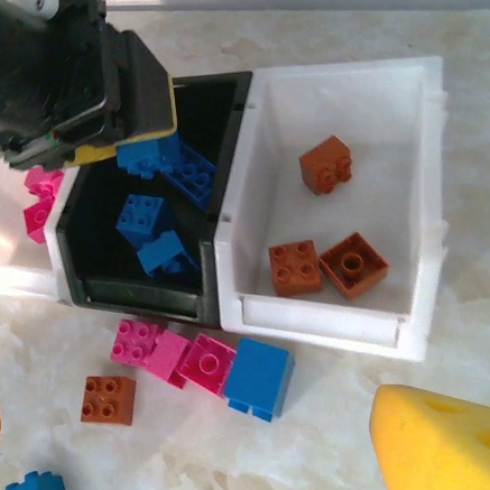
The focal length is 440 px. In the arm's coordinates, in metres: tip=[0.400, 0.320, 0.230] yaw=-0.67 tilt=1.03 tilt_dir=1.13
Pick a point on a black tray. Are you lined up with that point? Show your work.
Black tray: pixel (76, 271)
Spot straight below the gripper: (309, 466)
Offset right in the picture ≈ -0.142 m
Offset up in the picture ≈ 0.130 m
Picture right, in the arm's axes = (cos(yaw), sin(yaw)) = (cos(-0.67), sin(-0.67)) = (0.784, -0.621)
Picture up, in the arm's axes = (-sin(yaw), cos(yaw)) = (0.621, 0.784)
Move = offset right × picture right + offset up × picture up = -0.142 × (0.784, -0.621) + 0.130 × (0.621, 0.784) = (-0.031, 0.190) m
New position = tip + move = (0.400, 0.320) + (-0.031, 0.190) = (0.369, 0.510) m
Length of the move = √((-0.031)² + 0.190²) = 0.193 m
Lined up (within 0.02 m)? 0.193 ≥ 0.02, so no
